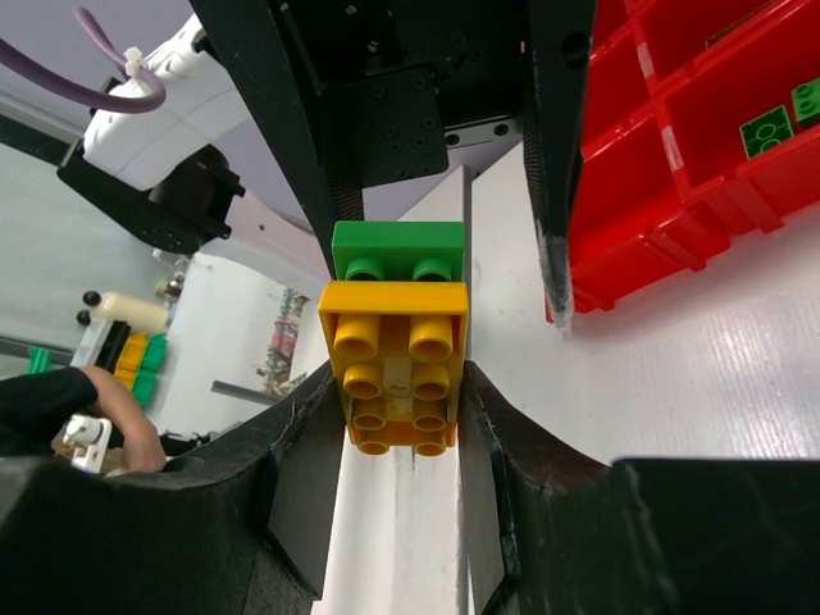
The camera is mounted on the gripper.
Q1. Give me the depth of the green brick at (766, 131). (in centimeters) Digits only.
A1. 38.5

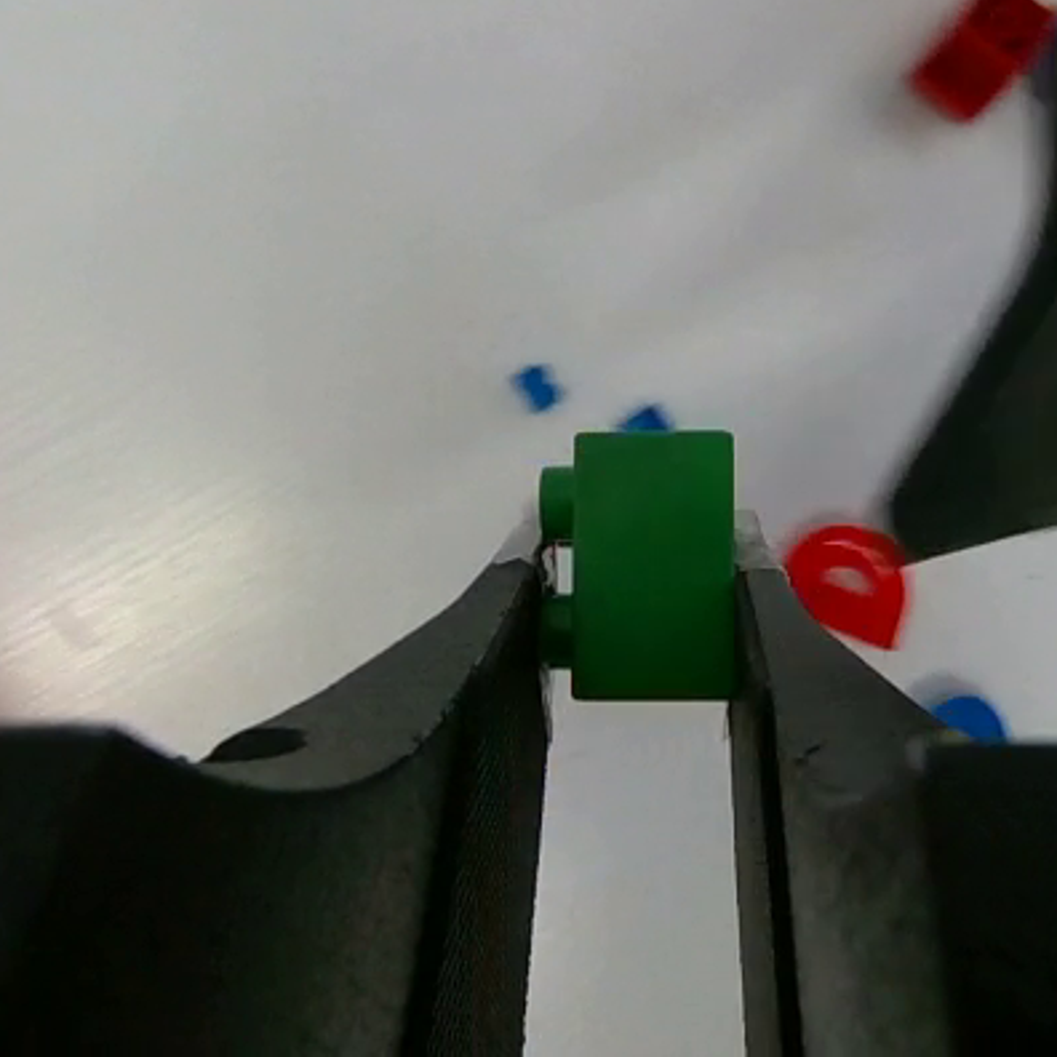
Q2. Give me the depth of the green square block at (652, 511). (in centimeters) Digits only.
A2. 13.4

